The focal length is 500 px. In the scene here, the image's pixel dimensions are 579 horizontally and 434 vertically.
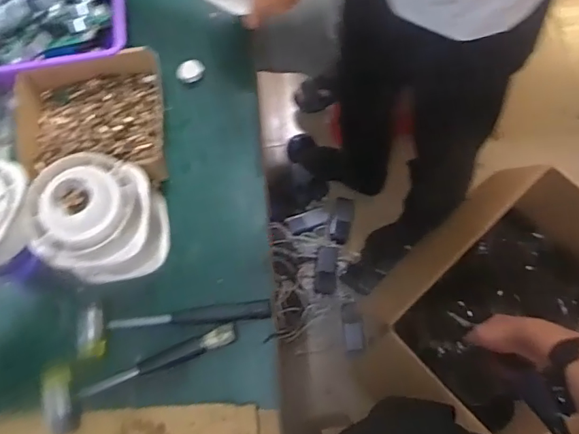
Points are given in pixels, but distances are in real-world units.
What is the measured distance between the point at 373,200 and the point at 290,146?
30.0 cm

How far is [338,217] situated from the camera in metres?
1.508

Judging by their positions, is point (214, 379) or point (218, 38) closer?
point (214, 379)

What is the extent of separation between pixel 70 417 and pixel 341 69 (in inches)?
42.27

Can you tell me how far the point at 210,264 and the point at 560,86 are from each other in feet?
4.503

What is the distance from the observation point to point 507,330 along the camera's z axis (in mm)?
632

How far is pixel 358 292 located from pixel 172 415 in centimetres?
85.0

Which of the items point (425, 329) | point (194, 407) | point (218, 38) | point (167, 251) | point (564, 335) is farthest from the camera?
point (425, 329)

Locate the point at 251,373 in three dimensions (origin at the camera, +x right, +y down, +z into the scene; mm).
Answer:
(-51, 209, 672)

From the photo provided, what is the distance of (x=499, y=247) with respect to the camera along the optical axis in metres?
1.292

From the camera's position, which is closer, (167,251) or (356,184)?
(167,251)

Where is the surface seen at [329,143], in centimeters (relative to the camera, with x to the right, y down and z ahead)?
(12.1, -22.1, 147.9)

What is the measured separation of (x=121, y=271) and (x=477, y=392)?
90.5 cm

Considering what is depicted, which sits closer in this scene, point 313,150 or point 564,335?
point 564,335

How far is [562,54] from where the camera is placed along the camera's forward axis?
155.0 centimetres

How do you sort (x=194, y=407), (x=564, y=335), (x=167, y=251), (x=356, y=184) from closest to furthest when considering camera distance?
(x=564, y=335) → (x=194, y=407) → (x=167, y=251) → (x=356, y=184)

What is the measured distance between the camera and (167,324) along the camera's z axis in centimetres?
68.3

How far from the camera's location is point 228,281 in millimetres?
714

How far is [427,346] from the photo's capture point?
1254 millimetres

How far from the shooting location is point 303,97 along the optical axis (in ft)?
4.944

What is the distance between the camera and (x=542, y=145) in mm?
1555

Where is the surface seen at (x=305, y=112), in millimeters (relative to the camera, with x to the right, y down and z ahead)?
(51, -322, 1523)

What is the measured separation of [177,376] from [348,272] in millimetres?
863
